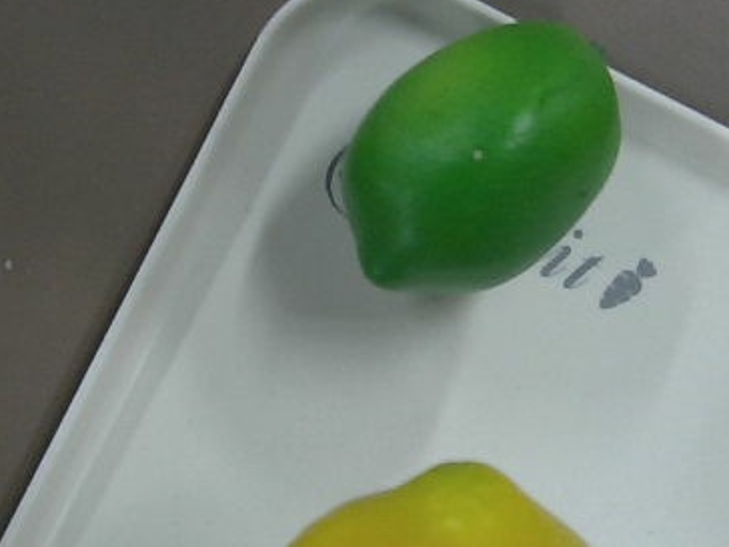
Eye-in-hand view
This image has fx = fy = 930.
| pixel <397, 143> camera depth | 18.9 cm |
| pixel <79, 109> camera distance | 24.3 cm |
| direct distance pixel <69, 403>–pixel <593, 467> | 13.8 cm |
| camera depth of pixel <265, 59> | 23.1 cm |
